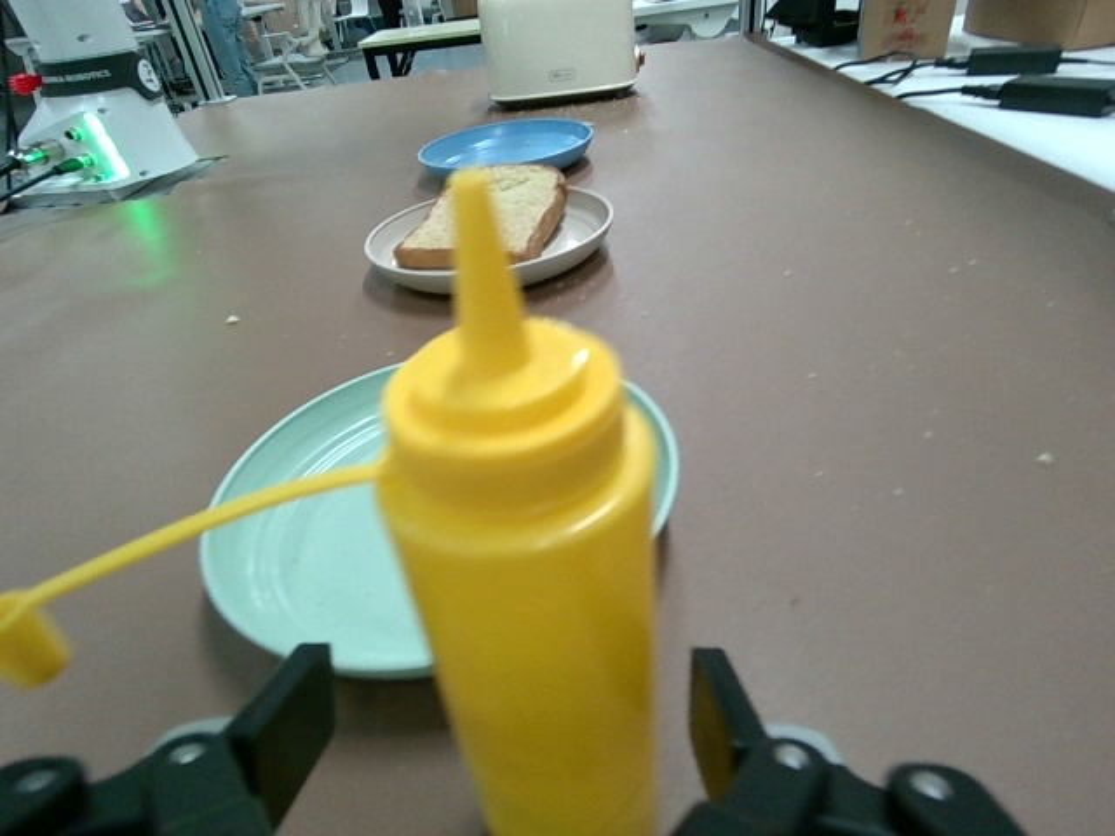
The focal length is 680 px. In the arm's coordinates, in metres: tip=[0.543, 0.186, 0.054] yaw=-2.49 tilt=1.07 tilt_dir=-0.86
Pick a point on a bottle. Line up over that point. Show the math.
Bottle: pixel (516, 479)
Going straight down, the gripper lands at: (517, 666)
Error right in the image ≈ 0.015 m
Error up in the image ≈ -0.029 m, ignoring height (the point only appears above the landing spot because of the viewpoint)
Image right, in the arm's axes = (cos(yaw), sin(yaw)) = (cos(-2.49), sin(-2.49)) = (-0.795, -0.606)
Image up, in the arm's axes = (-sin(yaw), cos(yaw)) = (0.606, -0.795)
Move = error right * image right + error up * image up = 0.015 * (-0.795, -0.606) + (-0.029) * (0.606, -0.795) = (-0.029, 0.014) m
Goal = tip + move = (0.543, 0.186) + (-0.029, 0.014) = (0.514, 0.200) m
Length of the move = sqrt((-0.029)^2 + 0.014^2) = 0.032 m
Already lined up (within 0.02 m)? 0.032 >= 0.02, so no
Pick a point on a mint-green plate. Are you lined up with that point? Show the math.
Mint-green plate: pixel (307, 570)
Going straight down, the gripper lands at: (517, 666)
Error right in the image ≈ -0.099 m
Error up in the image ≈ 0.091 m
Image right, in the arm's axes = (cos(yaw), sin(yaw)) = (cos(-2.49), sin(-2.49)) = (-0.795, -0.606)
Image up, in the arm's axes = (-sin(yaw), cos(yaw)) = (0.606, -0.795)
Move = error right * image right + error up * image up = -0.099 * (-0.795, -0.606) + 0.091 * (0.606, -0.795) = (0.134, -0.012) m
Goal = tip + move = (0.543, 0.186) + (0.134, -0.012) = (0.677, 0.174) m
Length of the move = sqrt(0.134^2 + (-0.012)^2) = 0.135 m
Lined up (within 0.02 m)? 0.135 >= 0.02, so no
